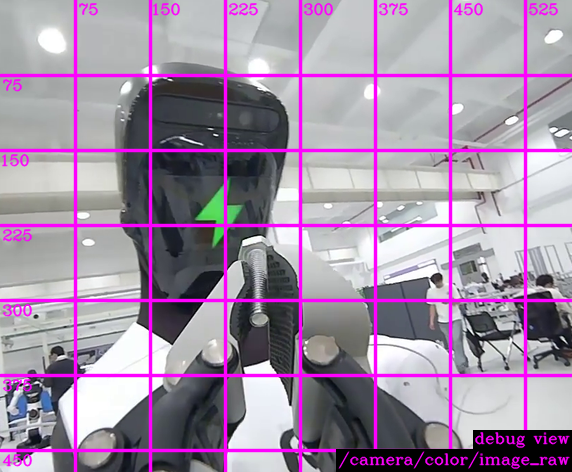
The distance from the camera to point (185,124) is 0.29 m.
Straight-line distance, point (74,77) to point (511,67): 5.95 m.
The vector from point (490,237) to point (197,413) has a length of 7.88 m.
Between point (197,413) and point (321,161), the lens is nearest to point (197,413).
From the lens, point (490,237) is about 6.78 m away.
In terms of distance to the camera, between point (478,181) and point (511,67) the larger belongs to point (478,181).
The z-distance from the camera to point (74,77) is 3.83 m.
